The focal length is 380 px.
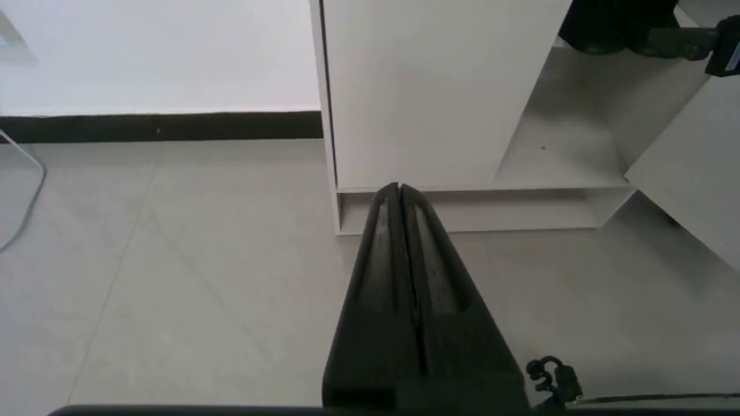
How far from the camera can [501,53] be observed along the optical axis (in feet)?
1.042

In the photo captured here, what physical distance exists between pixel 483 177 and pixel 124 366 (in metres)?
0.477

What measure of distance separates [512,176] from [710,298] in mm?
338

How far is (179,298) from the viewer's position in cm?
48.3

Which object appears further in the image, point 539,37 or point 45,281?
point 45,281

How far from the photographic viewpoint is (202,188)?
0.581 m

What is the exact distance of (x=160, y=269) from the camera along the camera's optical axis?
505mm

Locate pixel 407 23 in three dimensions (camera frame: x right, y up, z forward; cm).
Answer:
(3.3, 14.9, 29.2)

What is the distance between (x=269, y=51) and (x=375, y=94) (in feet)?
0.840

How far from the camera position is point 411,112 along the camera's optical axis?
363 millimetres

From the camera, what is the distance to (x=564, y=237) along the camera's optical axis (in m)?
0.559

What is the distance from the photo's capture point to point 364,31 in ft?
0.967

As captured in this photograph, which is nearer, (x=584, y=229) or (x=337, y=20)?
(x=337, y=20)

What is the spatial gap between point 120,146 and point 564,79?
71.3cm

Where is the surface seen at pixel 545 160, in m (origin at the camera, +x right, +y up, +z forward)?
(0.231, 0.069, 0.479)

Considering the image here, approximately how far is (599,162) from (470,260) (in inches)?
8.26

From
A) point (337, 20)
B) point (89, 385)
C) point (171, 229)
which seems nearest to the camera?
point (337, 20)

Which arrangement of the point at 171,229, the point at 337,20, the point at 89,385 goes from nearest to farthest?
the point at 337,20 → the point at 89,385 → the point at 171,229

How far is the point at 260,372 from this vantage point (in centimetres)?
43.6

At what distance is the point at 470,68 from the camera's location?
0.327 m

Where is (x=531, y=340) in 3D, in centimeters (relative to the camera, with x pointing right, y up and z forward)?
(20.8, -15.9, 46.7)

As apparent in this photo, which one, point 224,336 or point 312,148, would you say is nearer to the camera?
point 224,336

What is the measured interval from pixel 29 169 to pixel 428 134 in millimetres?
629
